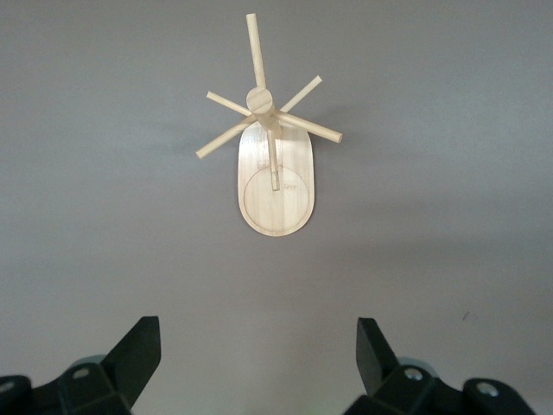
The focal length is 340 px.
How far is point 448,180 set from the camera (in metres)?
0.60

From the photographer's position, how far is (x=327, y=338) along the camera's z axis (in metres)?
0.65

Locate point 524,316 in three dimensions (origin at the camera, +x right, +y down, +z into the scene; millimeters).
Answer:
(465, 199, 630)

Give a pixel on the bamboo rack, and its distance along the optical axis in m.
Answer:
(274, 150), 0.452 m

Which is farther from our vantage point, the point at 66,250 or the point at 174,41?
the point at 66,250

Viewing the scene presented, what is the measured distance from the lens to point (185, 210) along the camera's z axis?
0.63 m

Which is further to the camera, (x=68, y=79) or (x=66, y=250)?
(x=66, y=250)

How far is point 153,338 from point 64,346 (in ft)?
2.27

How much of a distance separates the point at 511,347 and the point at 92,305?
0.82 metres

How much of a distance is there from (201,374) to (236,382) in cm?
7.2

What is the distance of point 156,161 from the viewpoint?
620 millimetres

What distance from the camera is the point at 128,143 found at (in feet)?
2.02

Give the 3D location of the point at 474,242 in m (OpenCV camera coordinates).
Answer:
(0.362, 0.058, 0.616)

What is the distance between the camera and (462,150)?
23.49 inches

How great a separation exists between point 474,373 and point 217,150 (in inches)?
25.86

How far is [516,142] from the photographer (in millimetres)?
591

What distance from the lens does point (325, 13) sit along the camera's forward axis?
0.58 meters
